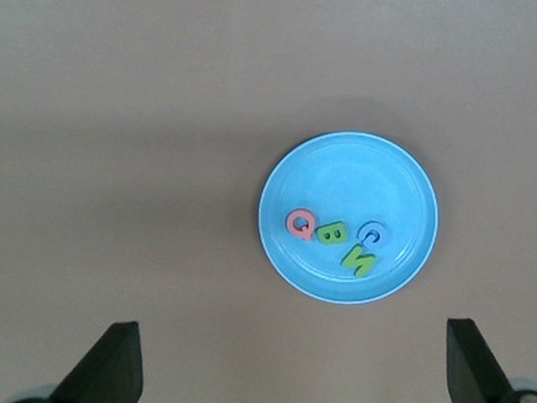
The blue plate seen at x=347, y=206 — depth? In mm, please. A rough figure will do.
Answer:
The blue plate seen at x=347, y=206 is at a depth of 592mm.
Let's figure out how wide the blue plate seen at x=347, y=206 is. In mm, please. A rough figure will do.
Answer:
In reality, the blue plate seen at x=347, y=206 is 196mm wide.
